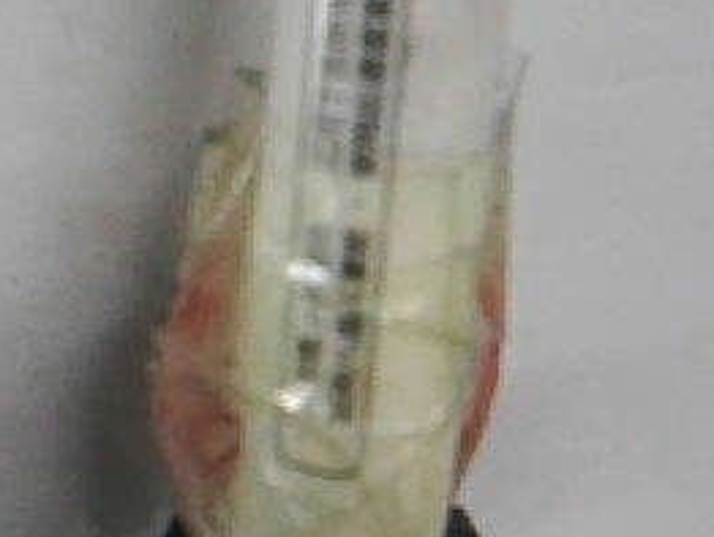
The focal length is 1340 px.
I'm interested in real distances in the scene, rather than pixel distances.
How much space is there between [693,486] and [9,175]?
0.088m

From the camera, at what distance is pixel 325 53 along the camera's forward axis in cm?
7.9

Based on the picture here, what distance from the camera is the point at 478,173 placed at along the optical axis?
8.2 cm

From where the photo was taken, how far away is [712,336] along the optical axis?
0.146m

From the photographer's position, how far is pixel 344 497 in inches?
3.41

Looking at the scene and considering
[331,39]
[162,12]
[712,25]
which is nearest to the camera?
[331,39]

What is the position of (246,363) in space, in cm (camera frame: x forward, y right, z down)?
(8.8, -0.7, 0.6)

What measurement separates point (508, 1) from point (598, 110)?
0.066 feet

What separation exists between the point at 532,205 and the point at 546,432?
1.10 inches

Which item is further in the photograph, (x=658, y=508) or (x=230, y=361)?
(x=658, y=508)

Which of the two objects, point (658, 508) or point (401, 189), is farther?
point (658, 508)

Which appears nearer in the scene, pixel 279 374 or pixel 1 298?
pixel 279 374

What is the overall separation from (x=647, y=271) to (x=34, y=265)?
62 mm

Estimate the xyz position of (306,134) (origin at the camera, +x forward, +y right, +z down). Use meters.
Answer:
(0.081, -0.003, -0.008)

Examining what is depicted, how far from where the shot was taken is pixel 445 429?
88 mm

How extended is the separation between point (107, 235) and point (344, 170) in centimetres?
3.9

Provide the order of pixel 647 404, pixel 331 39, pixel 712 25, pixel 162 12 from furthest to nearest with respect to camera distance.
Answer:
pixel 647 404, pixel 712 25, pixel 162 12, pixel 331 39

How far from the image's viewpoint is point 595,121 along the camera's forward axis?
12.7 centimetres

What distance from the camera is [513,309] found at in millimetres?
134

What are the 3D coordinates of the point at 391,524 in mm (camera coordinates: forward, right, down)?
(88, 2, 17)

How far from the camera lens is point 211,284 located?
0.093 meters

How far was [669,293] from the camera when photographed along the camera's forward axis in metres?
0.141
